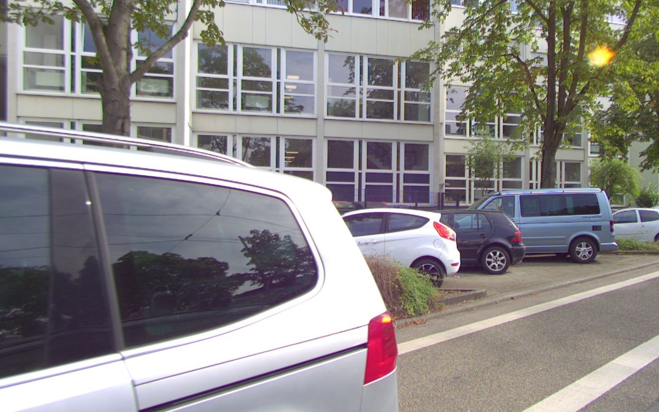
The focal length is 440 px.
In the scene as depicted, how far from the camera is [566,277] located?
8.37 meters

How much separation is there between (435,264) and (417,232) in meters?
0.61

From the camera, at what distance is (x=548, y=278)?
27.9 feet

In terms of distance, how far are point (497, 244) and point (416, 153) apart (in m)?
13.4

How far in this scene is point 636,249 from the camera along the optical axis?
12.8 meters

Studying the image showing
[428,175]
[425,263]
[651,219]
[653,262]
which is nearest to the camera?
[425,263]

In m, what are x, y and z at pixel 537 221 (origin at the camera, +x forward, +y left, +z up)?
(11.31, -5.64, -0.40)

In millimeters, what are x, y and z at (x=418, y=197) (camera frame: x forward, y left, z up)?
(19963, -4198, 387)

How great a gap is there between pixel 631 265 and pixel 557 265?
1.85 m

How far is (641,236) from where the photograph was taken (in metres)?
15.1

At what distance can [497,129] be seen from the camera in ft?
80.8

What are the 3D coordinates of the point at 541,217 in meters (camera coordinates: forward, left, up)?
(11.31, -5.73, -0.30)

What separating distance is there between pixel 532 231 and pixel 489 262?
2751 mm

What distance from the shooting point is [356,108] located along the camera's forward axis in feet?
63.6

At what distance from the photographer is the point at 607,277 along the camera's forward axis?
28.9ft

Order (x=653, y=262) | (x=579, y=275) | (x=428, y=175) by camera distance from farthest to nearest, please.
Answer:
1. (x=428, y=175)
2. (x=653, y=262)
3. (x=579, y=275)

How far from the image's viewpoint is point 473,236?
31.4 ft

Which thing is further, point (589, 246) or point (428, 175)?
point (428, 175)

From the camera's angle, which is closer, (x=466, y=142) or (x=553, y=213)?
(x=553, y=213)

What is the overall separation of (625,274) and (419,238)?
5216 millimetres

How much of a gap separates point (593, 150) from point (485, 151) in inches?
650

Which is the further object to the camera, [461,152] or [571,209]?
[461,152]

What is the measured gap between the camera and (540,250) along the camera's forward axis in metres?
11.3
